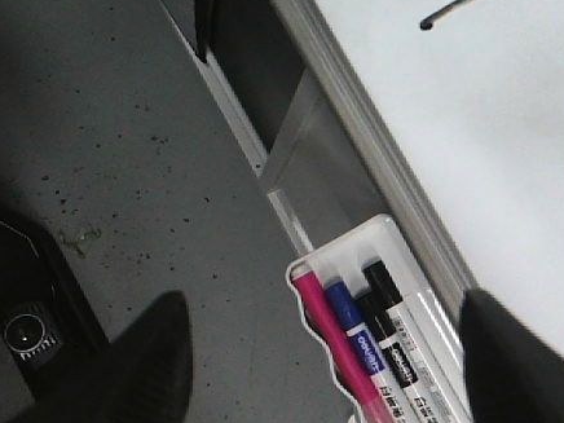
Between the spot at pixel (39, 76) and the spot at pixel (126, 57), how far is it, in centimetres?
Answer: 14.4 cm
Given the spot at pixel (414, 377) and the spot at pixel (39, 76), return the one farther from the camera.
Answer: the spot at pixel (39, 76)
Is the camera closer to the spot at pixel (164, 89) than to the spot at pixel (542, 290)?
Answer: no
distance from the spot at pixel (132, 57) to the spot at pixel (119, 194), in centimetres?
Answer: 25.0 cm
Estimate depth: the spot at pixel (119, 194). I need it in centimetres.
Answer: 108.0 cm
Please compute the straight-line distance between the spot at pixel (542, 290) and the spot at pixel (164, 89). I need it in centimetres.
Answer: 95.8 cm
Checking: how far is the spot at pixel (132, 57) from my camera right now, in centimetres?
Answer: 113.5 cm
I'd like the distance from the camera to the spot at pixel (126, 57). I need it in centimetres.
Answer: 113.4 cm
